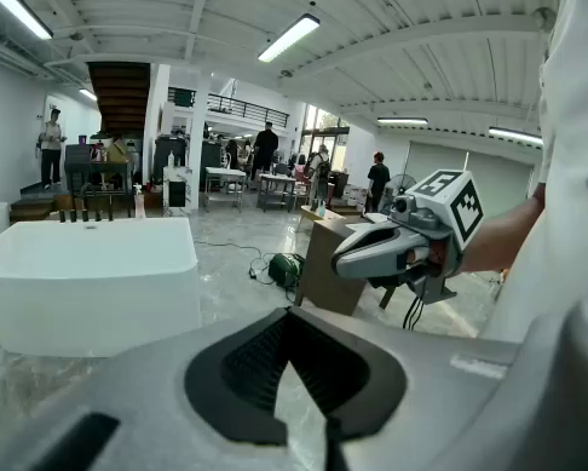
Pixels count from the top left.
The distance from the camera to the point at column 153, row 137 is 280.4 centimeters.
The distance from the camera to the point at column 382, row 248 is 19.8 centimeters.
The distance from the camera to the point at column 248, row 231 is 283.5 centimeters.
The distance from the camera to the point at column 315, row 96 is 372.6 centimeters.
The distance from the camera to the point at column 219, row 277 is 169.5 centimeters.
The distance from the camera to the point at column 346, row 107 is 413.5 centimeters.
